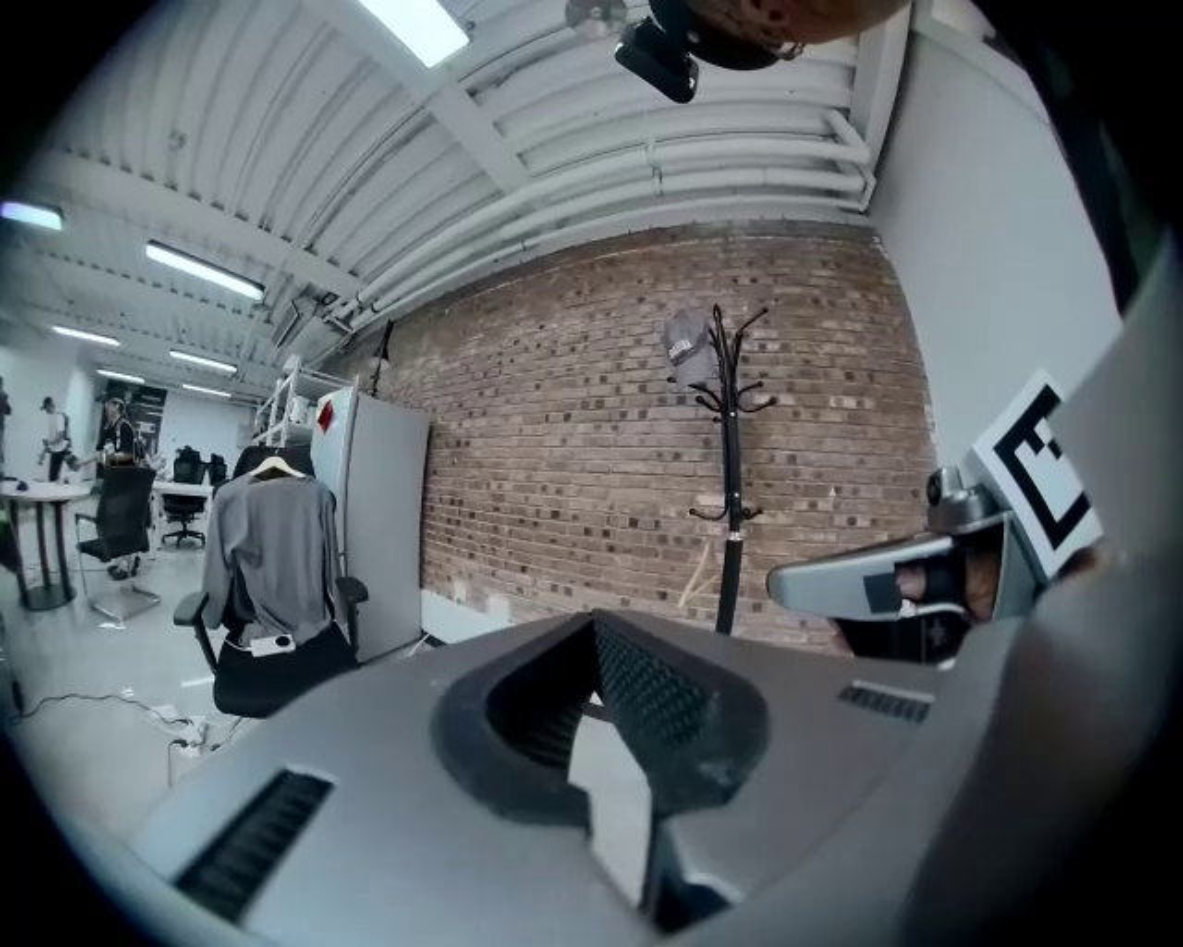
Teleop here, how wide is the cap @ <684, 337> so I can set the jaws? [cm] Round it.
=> roughly 13cm
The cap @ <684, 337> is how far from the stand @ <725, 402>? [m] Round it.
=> Looks like 0.25m.
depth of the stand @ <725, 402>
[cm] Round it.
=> The depth is 84cm.
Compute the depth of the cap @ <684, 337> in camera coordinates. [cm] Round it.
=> Roughly 75cm.
